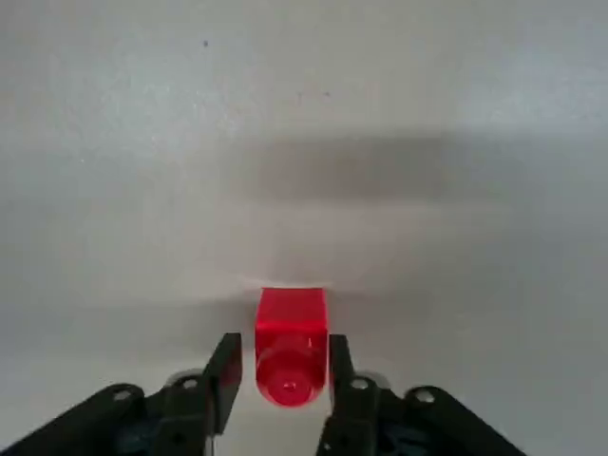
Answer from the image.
**Are the camera and the spot at pixel x=321, y=14 separated by more than 30 centimetres? Write 1 for yes and 0 for no.**
0

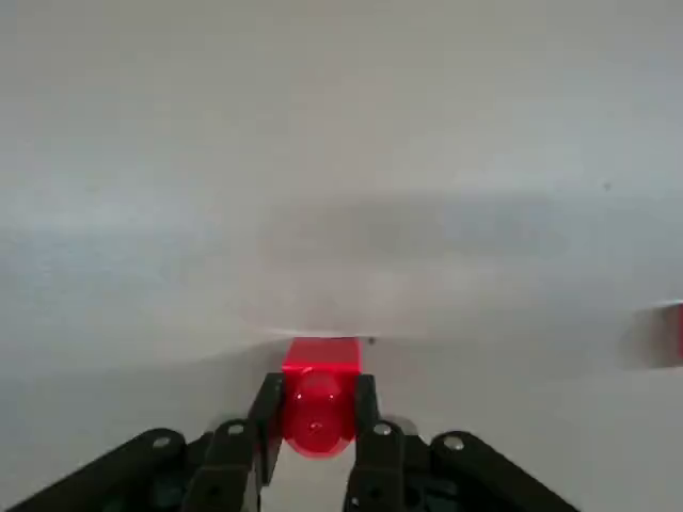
**Are the camera and the spot at pixel x=504, y=107 separated by more than 50 centimetres? Write 1 for yes and 0 for no.**
0

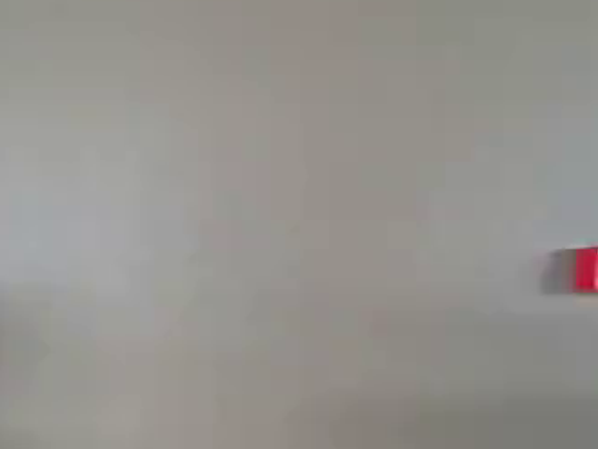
**Are the camera and the spot at pixel x=306, y=2 separated by more than 20 centimetres? Write 1 for yes and 0 for no.**
1

